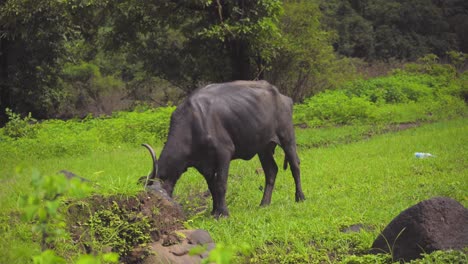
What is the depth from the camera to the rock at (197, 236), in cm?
1243.7
